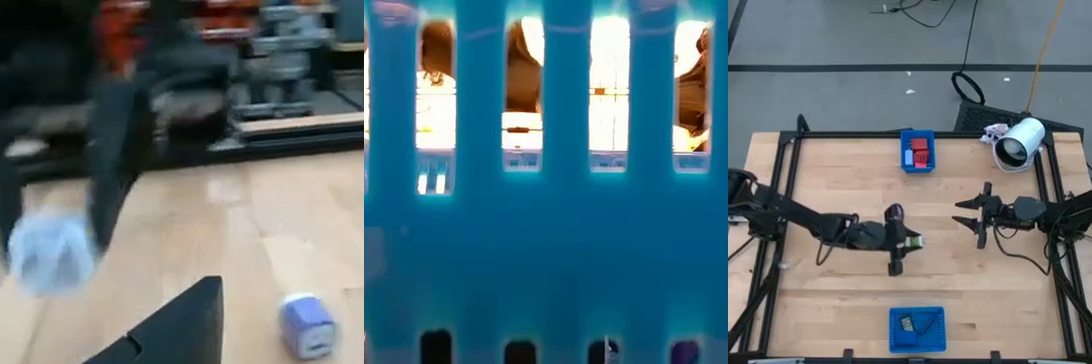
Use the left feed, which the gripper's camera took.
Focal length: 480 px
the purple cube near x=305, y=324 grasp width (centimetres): 4
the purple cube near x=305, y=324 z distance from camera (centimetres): 31
